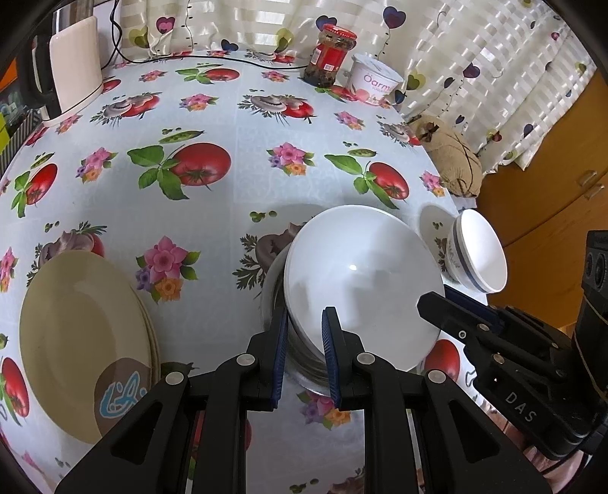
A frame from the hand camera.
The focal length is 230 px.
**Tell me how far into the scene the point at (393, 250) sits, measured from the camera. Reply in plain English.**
The depth is 0.177 m.

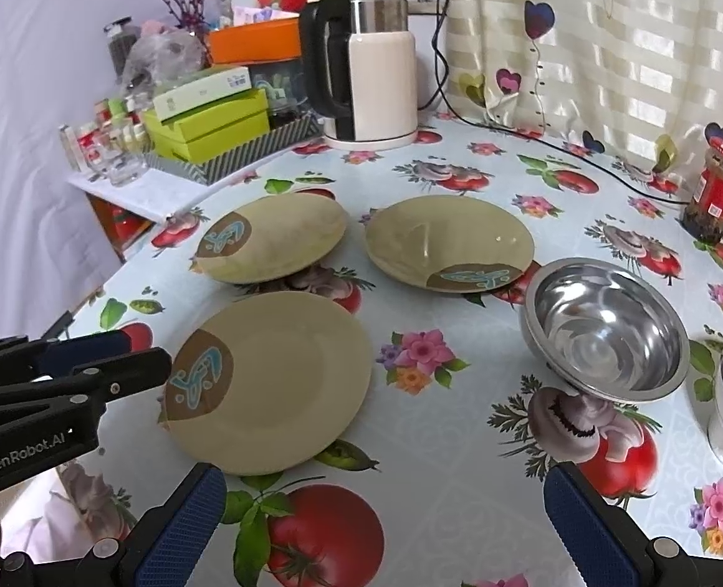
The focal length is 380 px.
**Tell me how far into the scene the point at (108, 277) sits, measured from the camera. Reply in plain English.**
The depth is 1.045 m.

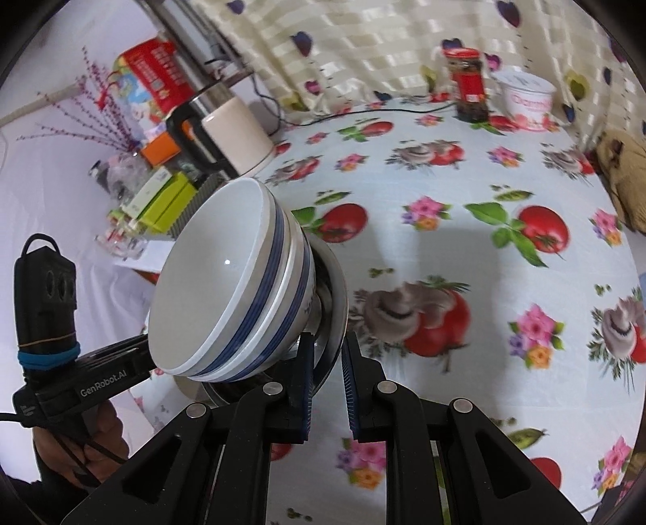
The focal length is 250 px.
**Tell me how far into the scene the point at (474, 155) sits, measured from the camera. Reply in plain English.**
The depth is 0.275 m.

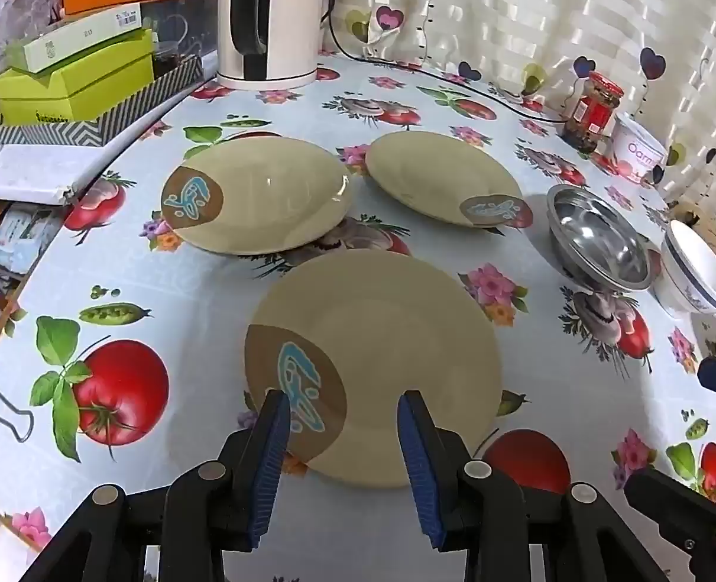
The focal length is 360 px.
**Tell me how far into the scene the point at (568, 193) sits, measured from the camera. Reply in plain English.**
The depth is 0.301 m.

